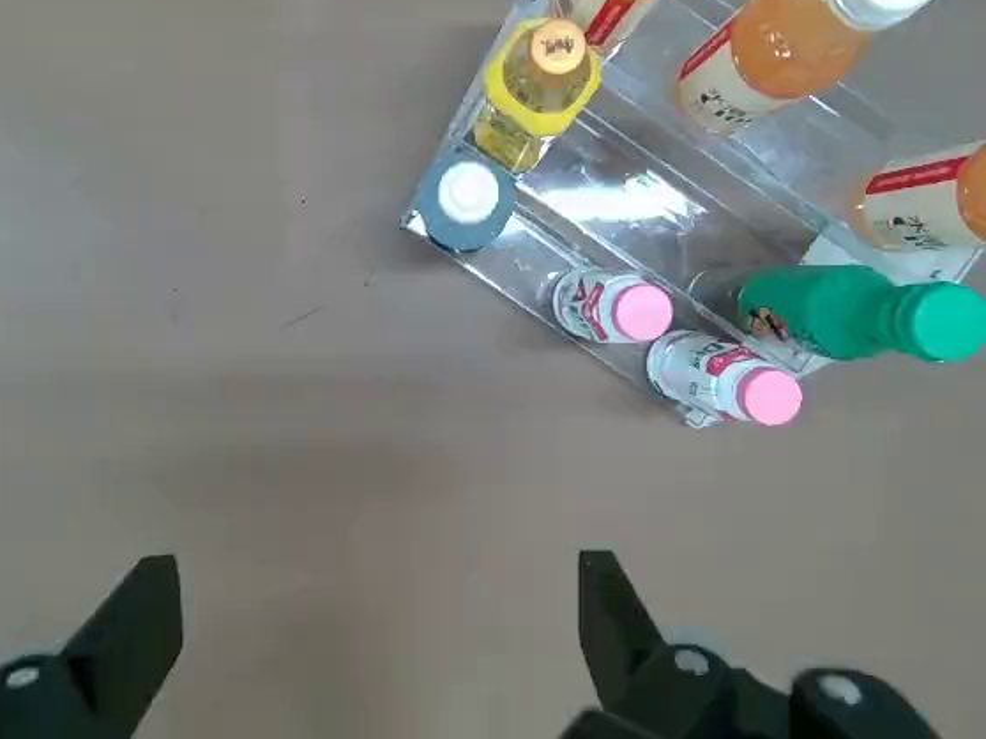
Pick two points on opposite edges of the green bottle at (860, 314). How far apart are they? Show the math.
Real size ≈ 6.0 cm
Opposite edges: (860, 358), (862, 266)
Size in pixels = √((862 − 860)² + (358 − 266)²) = 92 px
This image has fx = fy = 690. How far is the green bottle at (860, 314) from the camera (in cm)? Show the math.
Depth = focal length × real size ÷ size in pixels = 690 × 6.0 ÷ 92 = 45.0 cm
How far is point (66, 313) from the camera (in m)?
0.68
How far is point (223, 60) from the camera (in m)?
0.66
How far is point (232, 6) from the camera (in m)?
0.66
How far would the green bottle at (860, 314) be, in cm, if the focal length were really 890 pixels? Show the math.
Depth = focal length × real size ÷ size in pixels = 890 × 6.0 ÷ 92 = 58.0 cm
